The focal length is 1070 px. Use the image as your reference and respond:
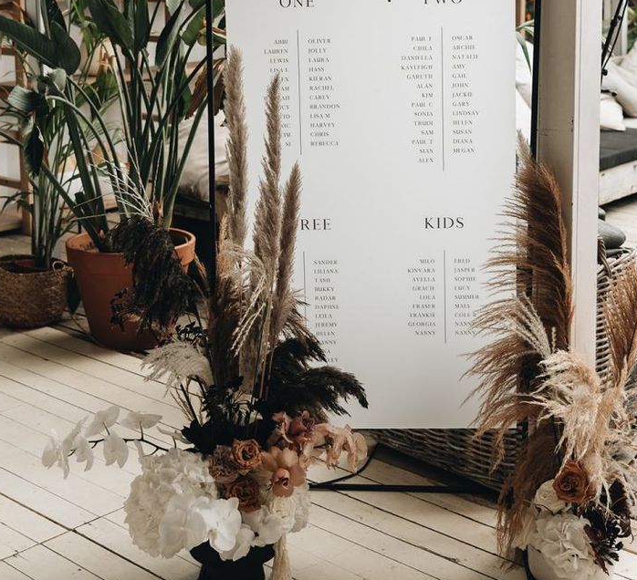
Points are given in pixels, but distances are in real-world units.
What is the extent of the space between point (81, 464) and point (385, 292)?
1.06 metres

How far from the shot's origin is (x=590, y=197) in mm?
2226

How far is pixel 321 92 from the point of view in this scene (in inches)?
93.0

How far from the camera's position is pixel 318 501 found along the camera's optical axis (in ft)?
8.96

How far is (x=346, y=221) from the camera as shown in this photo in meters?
2.42

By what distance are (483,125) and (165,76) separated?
1710mm

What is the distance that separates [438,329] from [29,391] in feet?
5.40

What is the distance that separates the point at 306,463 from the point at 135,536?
38 cm

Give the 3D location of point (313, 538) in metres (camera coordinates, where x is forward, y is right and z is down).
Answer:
(2.53, -0.01, 0.59)

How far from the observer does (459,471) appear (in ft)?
9.11

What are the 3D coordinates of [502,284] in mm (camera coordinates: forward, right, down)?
(2313, 399, -13)

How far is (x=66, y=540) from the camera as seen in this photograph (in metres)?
2.55

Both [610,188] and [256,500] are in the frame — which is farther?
[610,188]

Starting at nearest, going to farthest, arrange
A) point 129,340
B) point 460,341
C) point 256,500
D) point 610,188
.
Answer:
point 256,500, point 460,341, point 129,340, point 610,188

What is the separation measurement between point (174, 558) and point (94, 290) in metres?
1.57

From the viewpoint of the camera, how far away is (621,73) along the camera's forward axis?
22.6 ft

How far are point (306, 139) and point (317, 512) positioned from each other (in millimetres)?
939

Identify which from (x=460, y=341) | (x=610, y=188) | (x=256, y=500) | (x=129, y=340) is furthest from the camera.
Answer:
(x=610, y=188)

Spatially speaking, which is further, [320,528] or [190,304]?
[320,528]

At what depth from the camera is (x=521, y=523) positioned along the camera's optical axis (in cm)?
222

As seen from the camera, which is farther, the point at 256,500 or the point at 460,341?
the point at 460,341

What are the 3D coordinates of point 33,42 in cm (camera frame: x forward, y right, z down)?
(351, -94, -82)

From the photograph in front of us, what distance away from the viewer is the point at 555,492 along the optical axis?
2.16 m
